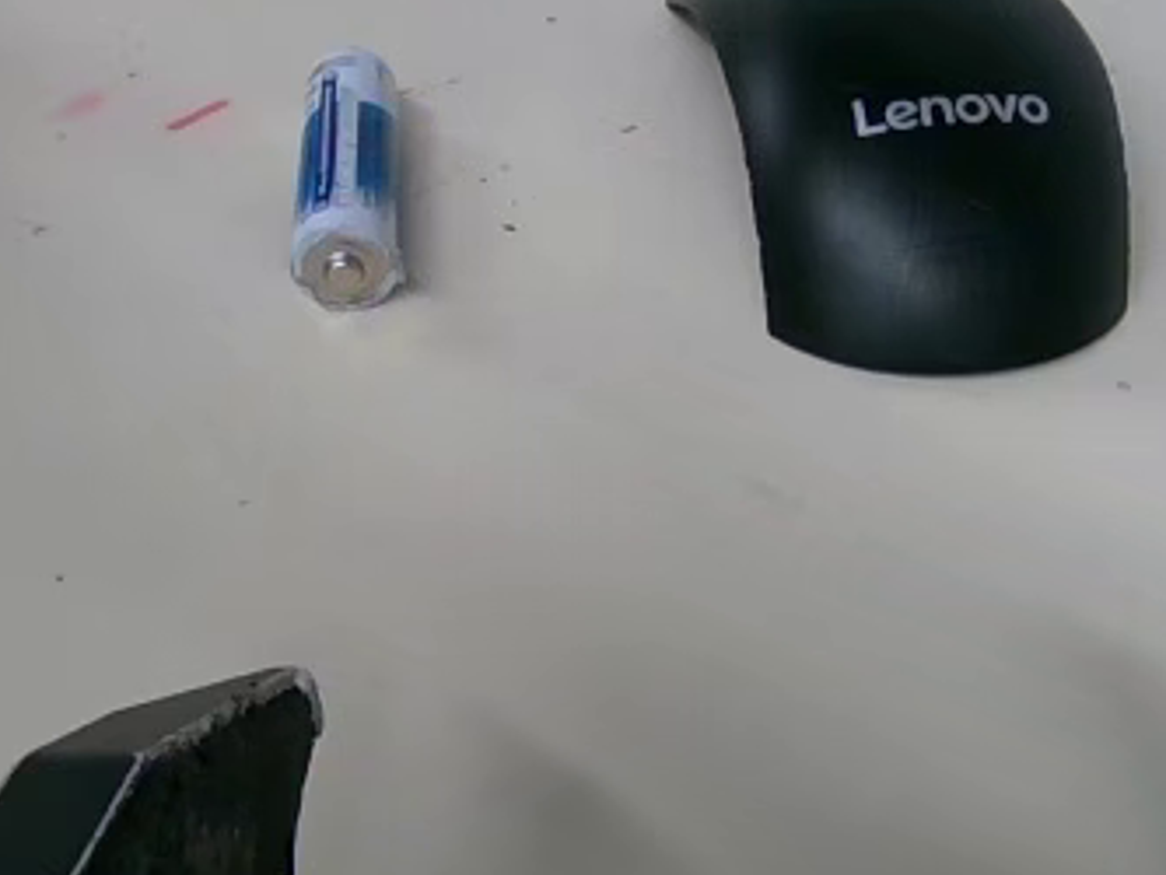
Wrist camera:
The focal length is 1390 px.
In the real world, how wide is the battery?
0.013 metres.
